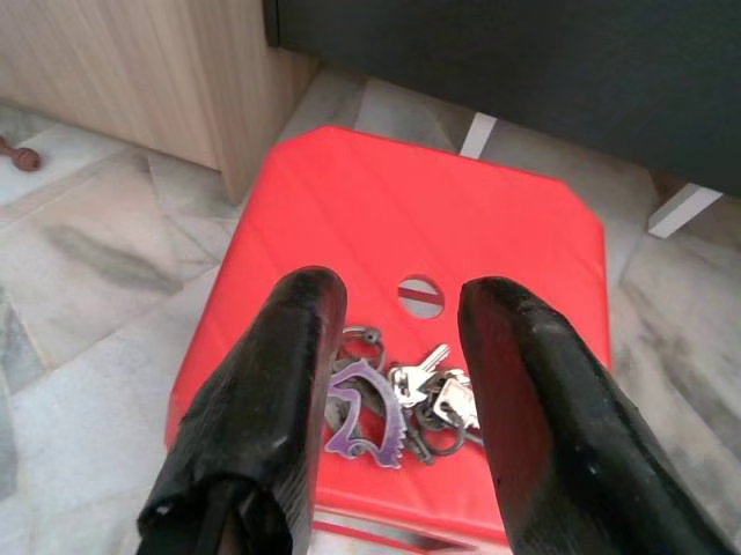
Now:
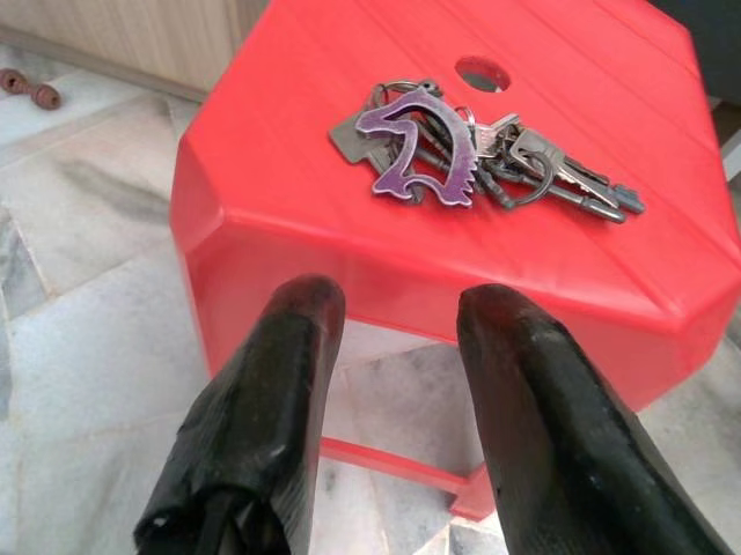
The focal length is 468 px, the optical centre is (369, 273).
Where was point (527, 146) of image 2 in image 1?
[448, 400]
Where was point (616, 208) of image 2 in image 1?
hidden
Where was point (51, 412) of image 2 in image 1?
[56, 485]
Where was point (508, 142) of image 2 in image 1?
[434, 395]
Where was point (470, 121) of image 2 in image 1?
[403, 374]
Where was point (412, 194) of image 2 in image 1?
[355, 455]
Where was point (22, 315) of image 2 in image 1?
[22, 389]
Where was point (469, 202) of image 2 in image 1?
[398, 466]
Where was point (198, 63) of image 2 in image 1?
[176, 137]
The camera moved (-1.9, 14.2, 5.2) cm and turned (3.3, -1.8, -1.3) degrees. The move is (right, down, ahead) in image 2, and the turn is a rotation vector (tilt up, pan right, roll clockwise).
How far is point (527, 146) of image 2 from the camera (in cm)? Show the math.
In image 1: (448, 400)
Lens distortion: small
Corrected for the turn = (448, 400) rotated by (-3.3, 1.8, 1.3) degrees = (461, 432)
Shift in y = 432 - 146 = 286 px
Pixels from centre = 432 - 273 = 159 px
Depth = (focal length * move down - pixels from centre * move ahead) / shift = (468 * 14.2 - 159 * 5.2) / 286 = (6645.6 - 826.8) / 286 = 5818.8 / 286 = 20.3 cm
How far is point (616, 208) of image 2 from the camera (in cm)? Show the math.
In image 1: hidden, so can't triangulate
Depth ~ 19.3 cm
